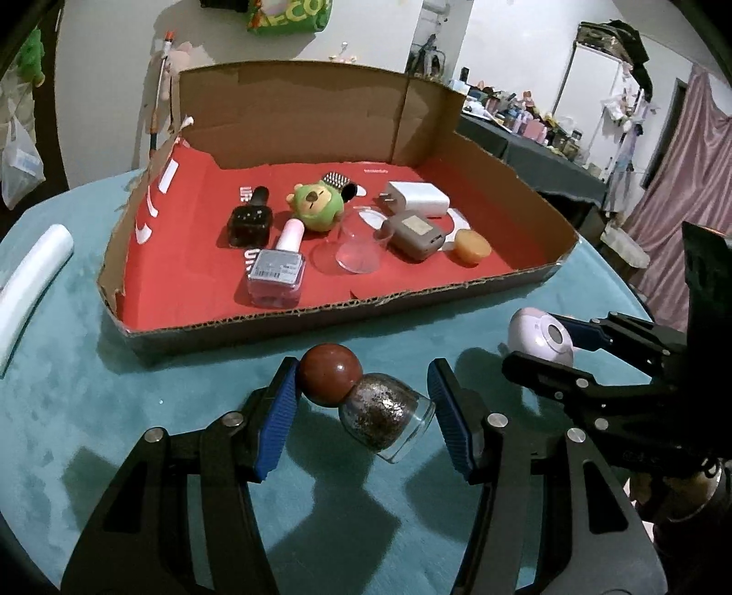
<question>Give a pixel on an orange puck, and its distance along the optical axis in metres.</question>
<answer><471, 247>, 0.239 metres</answer>
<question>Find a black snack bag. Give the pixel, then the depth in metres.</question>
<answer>I can't tell, because I don't see any black snack bag.</answer>
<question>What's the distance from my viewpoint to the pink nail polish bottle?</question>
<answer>0.169 metres.</answer>
